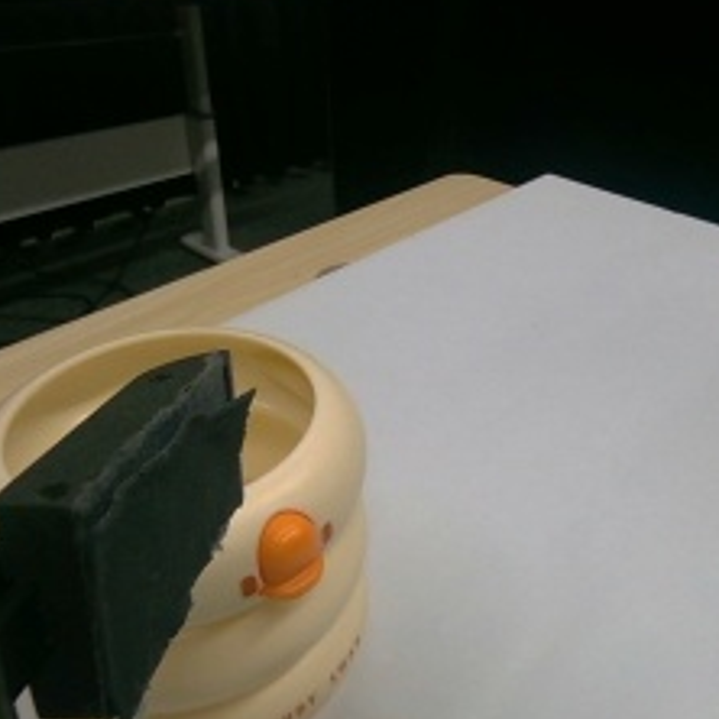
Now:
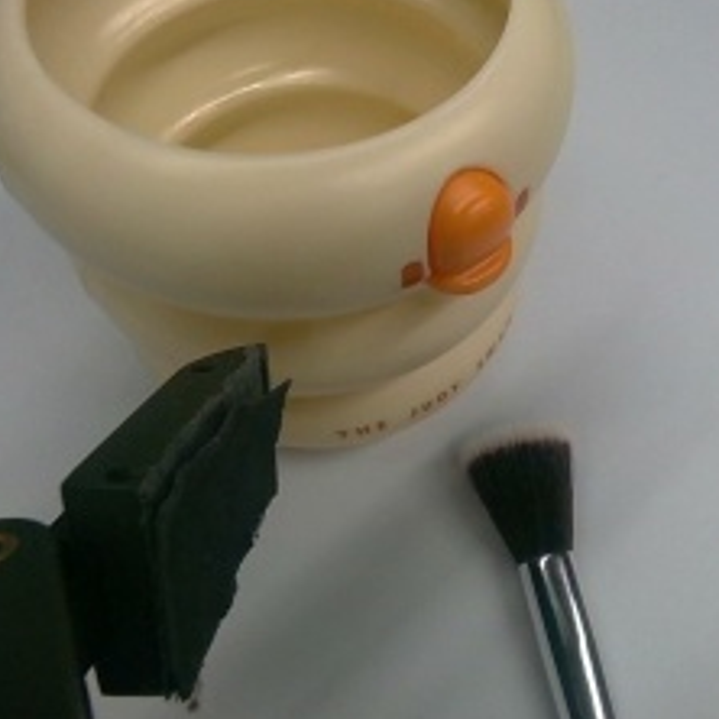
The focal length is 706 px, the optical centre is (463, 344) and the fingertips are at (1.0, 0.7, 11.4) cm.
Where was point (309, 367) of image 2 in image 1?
[182, 677]
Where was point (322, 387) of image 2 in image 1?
[193, 698]
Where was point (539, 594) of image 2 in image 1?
out of view
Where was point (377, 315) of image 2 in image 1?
[235, 625]
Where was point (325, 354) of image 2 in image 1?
[195, 664]
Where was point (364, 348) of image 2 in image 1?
[229, 655]
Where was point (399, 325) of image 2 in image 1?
[253, 633]
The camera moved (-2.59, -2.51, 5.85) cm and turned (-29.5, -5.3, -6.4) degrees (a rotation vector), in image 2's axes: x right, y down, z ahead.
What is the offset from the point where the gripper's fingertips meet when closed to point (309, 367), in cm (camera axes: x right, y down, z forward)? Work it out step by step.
Same point in image 1: (182, 677)
Lens distortion: small
Corrected for the turn = (182, 677) rotated by (29.5, 5.3, 6.4) degrees = (264, 263)
Disparity in y = 263 - 367 = -104 px
Pixels from centre = 263 - 344 = -81 px
Depth = (focal length × move down - pixels from centre × move ahead) / disparity = (706 × (-2.51) - (-81) × 5.85) / (-104) = (-1772.06 - (-473.85)) / (-104) = -1298.21 / (-104) = 12.5 cm
Right of the camera = (x - centre x) × depth / focal length = (309 - 463) × 12.5 / 706 = -2.7 cm
Down from the camera = (y - centre y) × depth / focal length = (367 - 344) × 12.5 / 706 = 0.4 cm
Offset = (right, down, depth) - fingertips = (-2.7, 0.4, 12.5) - (1.0, 0.7, 11.4) = (-3.7, -0.3, 1.1) cm
If I closed now, would that point be between the fingertips? maybe
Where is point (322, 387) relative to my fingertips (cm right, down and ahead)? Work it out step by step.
Same point in image 1: (193, 698)
Lens distortion: small
Corrected for the turn = (193, 698) rotated by (29.5, 5.3, 6.4) degrees = (274, 281)
Disparity in y = 281 - 387 = -106 px
Pixels from centre = 281 - 344 = -63 px
Depth = (focal length × move down - pixels from centre × move ahead) / disparity = (706 × (-2.51) - (-63) × 5.85) / (-106) = (-1772.06 - (-368.55)) / (-106) = -1403.51 / (-106) = 13.2 cm
Right of the camera = (x - centre x) × depth / focal length = (322 - 463) × 13.2 / 706 = -2.6 cm
Down from the camera = (y - centre y) × depth / focal length = (387 - 344) × 13.2 / 706 = 0.8 cm
Offset = (right, down, depth) - fingertips = (-2.6, 0.8, 13.2) - (1.0, 0.7, 11.4) = (-3.6, 0.1, 1.8) cm
If I closed now, would that point be between the fingertips? no
